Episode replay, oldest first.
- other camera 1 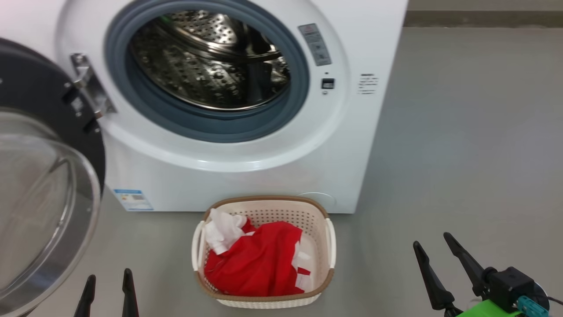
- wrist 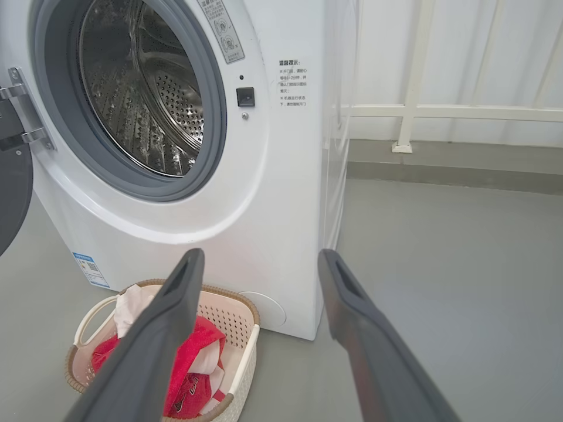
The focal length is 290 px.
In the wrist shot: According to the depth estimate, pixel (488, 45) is 913 mm from the camera.
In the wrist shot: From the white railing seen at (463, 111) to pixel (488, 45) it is 199 mm.
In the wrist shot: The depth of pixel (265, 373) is 501 mm.
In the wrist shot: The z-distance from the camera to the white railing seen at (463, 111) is 994 mm.
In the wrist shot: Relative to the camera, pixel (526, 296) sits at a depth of 635 mm.
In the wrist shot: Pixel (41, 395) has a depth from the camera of 460 mm.
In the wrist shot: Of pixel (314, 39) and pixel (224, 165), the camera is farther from pixel (224, 165).
